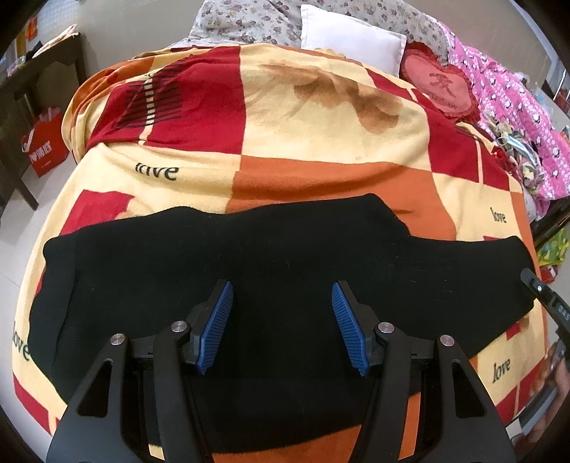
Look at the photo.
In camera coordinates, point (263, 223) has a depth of 0.145m.
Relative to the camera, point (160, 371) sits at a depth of 0.050m.
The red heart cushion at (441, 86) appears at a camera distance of 0.532m.
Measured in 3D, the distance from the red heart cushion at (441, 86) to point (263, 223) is 0.930m.
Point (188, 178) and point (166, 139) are 0.087m apart.
